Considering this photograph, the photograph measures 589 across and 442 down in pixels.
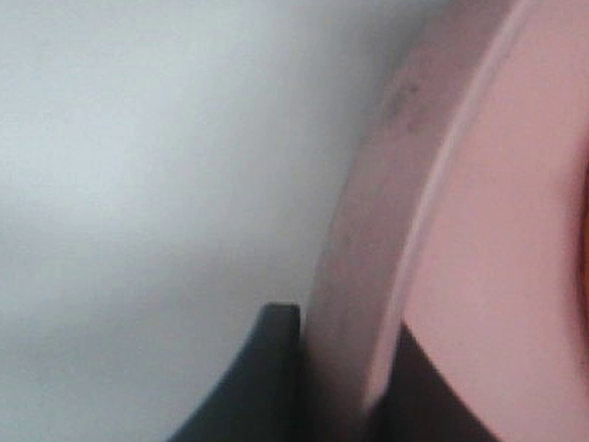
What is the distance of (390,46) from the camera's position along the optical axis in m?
0.211

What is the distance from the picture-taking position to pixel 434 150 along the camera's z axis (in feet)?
0.288

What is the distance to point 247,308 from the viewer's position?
0.203m

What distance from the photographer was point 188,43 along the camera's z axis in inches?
7.05

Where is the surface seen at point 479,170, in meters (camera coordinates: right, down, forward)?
(0.034, -0.009, 0.136)

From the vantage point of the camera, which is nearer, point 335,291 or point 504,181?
point 335,291

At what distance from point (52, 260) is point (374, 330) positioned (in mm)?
106

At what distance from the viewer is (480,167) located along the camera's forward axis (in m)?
0.136

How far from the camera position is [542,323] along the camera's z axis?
0.511ft

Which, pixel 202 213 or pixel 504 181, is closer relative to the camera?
pixel 504 181

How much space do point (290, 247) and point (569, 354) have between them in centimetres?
7.9

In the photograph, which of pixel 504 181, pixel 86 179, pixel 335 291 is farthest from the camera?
pixel 86 179

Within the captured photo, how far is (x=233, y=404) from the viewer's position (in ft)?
0.285

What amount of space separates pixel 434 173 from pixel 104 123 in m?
0.106

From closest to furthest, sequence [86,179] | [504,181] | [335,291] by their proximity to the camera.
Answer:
[335,291] → [504,181] → [86,179]

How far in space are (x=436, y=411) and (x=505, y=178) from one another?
7.0cm

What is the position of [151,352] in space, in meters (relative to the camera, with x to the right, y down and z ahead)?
(-0.036, 0.033, 0.190)

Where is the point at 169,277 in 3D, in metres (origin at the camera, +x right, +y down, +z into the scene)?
(-0.032, 0.014, 0.189)

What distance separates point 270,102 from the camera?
0.639 feet

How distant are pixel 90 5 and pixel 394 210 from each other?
0.105 meters

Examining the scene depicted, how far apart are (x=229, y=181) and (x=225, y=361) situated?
0.160 feet

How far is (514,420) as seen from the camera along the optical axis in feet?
0.505
